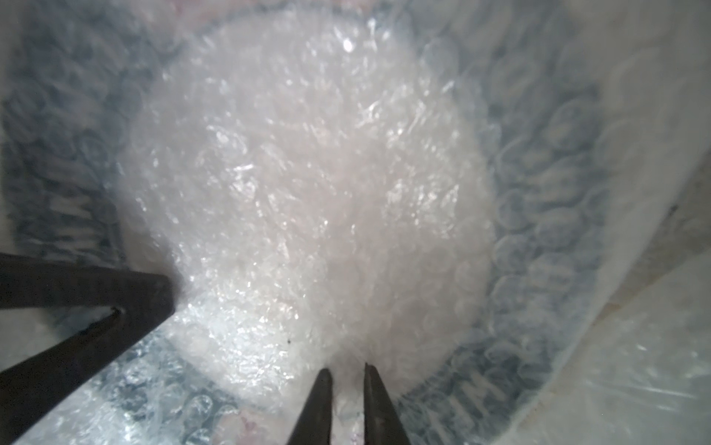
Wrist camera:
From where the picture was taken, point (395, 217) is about nine centimetres away.
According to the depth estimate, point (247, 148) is eight centimetres from the camera.
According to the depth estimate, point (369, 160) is eight centimetres from the camera.
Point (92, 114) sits eight centimetres from the camera.
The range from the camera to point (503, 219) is eight centimetres.
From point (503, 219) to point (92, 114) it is fourteen centimetres.
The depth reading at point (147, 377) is eleven centimetres.
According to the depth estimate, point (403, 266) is nine centimetres from the camera.
